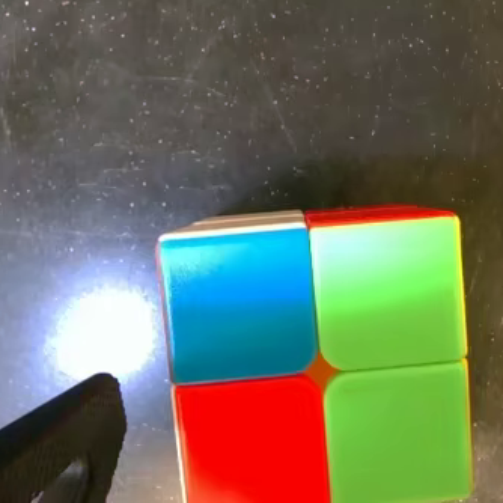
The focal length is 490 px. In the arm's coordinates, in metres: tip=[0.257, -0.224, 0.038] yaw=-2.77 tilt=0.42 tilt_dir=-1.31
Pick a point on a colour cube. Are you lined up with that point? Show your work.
Colour cube: at (313, 360)
Where the gripper would land: (319, 387)
Error right in the image ~ -0.002 m
Error up in the image ~ 0.012 m
Image right, in the arm's axes = (cos(yaw), sin(yaw)) = (cos(-2.77), sin(-2.77)) = (-0.932, -0.363)
Image up, in the arm's axes = (-sin(yaw), cos(yaw)) = (0.363, -0.932)
Move = error right * image right + error up * image up = -0.002 * (-0.932, -0.363) + 0.012 * (0.363, -0.932) = (0.006, -0.010) m
New position = tip + move = (0.257, -0.224) + (0.006, -0.010) = (0.263, -0.234) m
Length of the move = sqrt(0.006**2 + (-0.010)**2) = 0.012 m
Lined up (within 0.02 m)? 0.012 < 0.02, so yes
